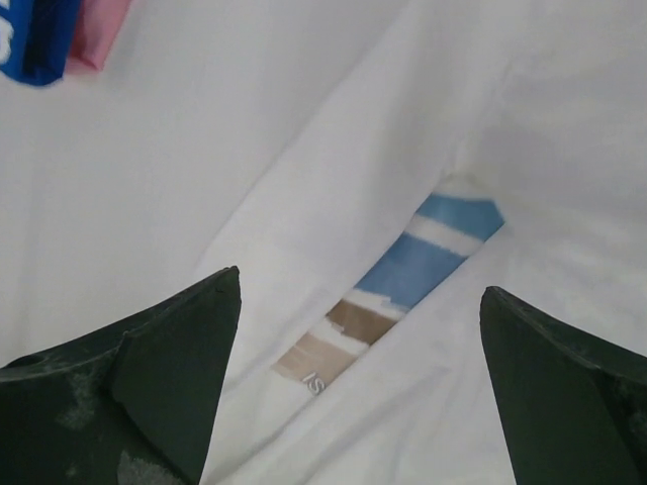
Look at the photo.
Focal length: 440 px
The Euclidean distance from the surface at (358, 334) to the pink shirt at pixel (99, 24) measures 0.280 m.
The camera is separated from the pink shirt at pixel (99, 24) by 0.320 m.
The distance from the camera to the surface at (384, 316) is 0.271 m.
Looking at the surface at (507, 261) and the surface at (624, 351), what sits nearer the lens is the surface at (624, 351).
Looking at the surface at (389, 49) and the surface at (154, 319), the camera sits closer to the surface at (154, 319).
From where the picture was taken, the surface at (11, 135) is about 0.388 m away.
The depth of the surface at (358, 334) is 0.281 m.
